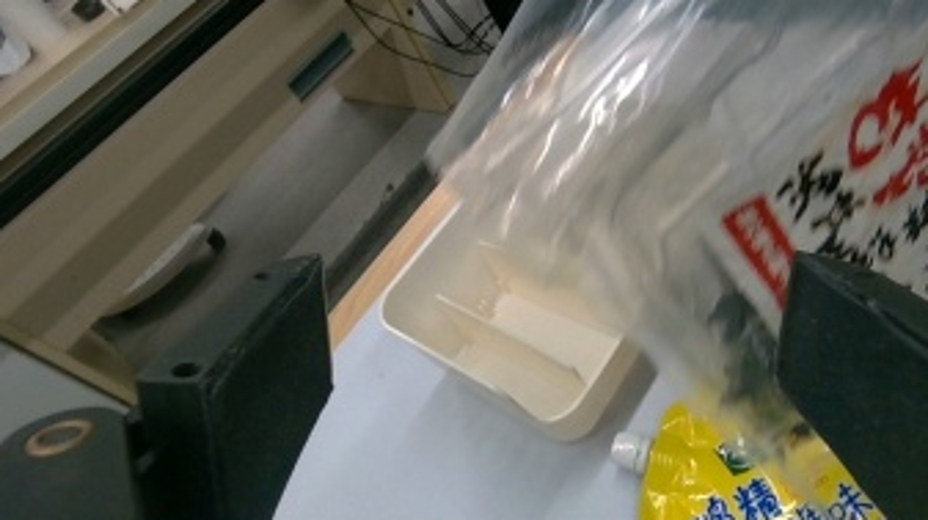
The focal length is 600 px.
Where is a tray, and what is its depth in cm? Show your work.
Pixel: (510, 350)
Opposite edges: (412, 264), (612, 405)
Apparent size = sqrt((612 - 412)^2 + (405 - 264)^2) = 245 px
Physical size: about 16.0 cm
Distance = focal length * physical size / apparent size = 600 * 16.0 / 245 = 39.2 cm
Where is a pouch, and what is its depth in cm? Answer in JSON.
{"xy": [747, 515], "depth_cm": 30.5}
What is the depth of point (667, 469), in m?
0.33
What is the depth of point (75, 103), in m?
1.14
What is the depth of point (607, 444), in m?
0.37
